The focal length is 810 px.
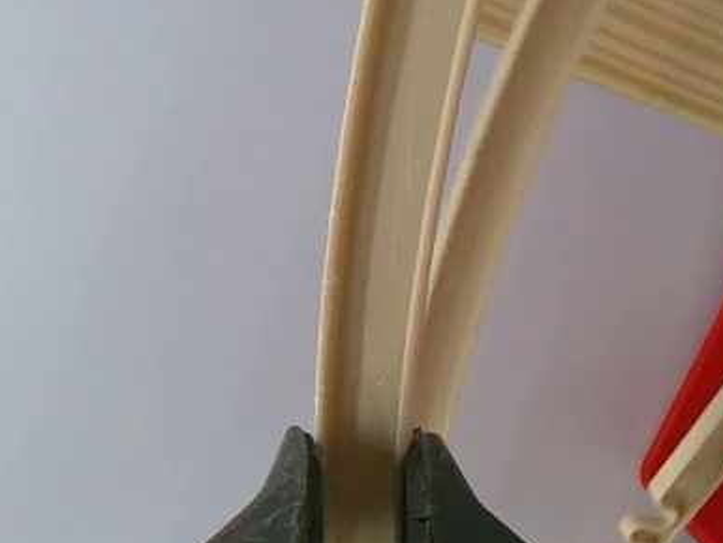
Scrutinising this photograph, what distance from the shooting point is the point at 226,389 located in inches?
26.60

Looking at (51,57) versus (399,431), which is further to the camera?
(51,57)

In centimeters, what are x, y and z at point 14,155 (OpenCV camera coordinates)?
(-26.0, -8.6, 62.9)

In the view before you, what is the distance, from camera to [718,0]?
29.0cm

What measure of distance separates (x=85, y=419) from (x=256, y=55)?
320mm

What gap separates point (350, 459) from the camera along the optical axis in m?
0.13

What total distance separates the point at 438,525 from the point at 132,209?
0.59m

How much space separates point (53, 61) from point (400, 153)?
0.57 m

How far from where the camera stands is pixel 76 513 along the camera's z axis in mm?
673

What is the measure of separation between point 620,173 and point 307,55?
0.925 ft

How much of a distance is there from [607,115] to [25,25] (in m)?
0.46

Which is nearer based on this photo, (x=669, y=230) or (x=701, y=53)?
(x=701, y=53)

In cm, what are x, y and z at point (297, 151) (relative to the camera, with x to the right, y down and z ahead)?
(-5.0, -9.4, 65.5)

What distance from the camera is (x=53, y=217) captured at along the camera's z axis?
0.64 m

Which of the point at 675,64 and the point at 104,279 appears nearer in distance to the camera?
the point at 675,64

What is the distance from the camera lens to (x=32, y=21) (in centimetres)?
61.8

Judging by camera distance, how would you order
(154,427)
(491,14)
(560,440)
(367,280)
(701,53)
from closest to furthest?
(367,280), (491,14), (701,53), (154,427), (560,440)

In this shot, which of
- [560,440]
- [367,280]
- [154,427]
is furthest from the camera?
[560,440]

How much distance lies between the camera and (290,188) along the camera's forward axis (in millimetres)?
659

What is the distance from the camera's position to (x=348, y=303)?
13.4 centimetres

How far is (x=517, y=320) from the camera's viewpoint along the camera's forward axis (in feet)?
2.31

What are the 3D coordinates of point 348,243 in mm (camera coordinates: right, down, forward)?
(-2, -4, 132)

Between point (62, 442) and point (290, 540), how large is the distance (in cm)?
62.7
